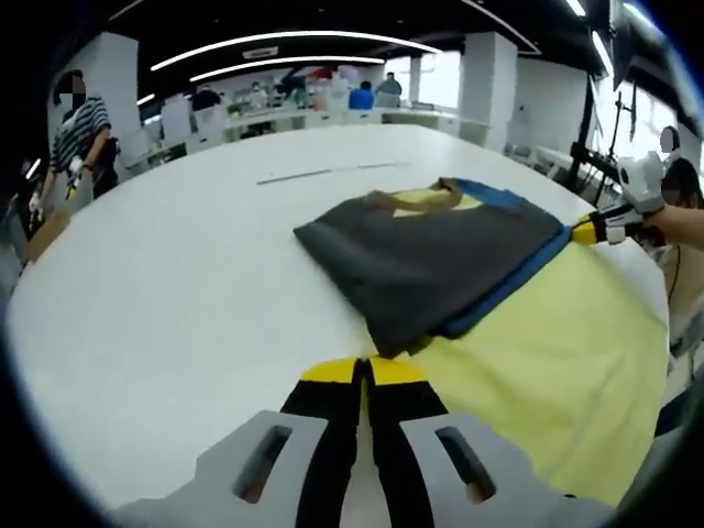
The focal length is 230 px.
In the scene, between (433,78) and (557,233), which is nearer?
(557,233)

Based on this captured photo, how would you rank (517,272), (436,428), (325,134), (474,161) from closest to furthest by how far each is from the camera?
(436,428) < (517,272) < (474,161) < (325,134)

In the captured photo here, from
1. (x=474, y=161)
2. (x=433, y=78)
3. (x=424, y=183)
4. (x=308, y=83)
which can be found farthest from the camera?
(x=308, y=83)

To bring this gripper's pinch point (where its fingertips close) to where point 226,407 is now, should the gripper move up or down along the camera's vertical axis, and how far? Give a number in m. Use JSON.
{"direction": "down", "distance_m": 0.033}

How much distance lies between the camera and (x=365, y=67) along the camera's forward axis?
15.211 ft

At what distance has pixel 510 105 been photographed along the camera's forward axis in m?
2.84

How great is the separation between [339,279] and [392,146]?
1.613ft

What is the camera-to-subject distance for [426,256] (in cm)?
18.7

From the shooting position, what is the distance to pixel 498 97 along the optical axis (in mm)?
2732

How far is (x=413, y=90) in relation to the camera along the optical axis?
446.7 centimetres

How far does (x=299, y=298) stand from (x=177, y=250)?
175mm

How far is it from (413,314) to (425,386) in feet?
0.21

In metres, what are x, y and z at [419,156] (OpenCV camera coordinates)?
(0.132, -0.234, 0.484)

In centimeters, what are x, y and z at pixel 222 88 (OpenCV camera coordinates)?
(-349.1, -430.0, 389.4)

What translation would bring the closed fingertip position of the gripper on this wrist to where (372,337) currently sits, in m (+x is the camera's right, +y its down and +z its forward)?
(0.009, -0.004, 0.010)

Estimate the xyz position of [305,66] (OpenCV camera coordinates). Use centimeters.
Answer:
(-146.8, -502.4, 440.9)

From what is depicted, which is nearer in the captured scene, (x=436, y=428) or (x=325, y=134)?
(x=436, y=428)

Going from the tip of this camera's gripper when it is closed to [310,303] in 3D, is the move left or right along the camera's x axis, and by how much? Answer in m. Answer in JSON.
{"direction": "left", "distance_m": 0.033}

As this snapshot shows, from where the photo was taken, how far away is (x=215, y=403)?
0.314ft

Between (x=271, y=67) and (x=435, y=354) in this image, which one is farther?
(x=271, y=67)

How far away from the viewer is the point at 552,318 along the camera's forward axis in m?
0.14

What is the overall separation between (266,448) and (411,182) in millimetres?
366

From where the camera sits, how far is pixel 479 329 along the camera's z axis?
137 millimetres

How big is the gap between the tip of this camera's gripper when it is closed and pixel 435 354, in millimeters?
46

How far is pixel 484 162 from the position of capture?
1.687ft

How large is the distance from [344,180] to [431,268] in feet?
0.74

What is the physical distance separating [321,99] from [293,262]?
2.42m
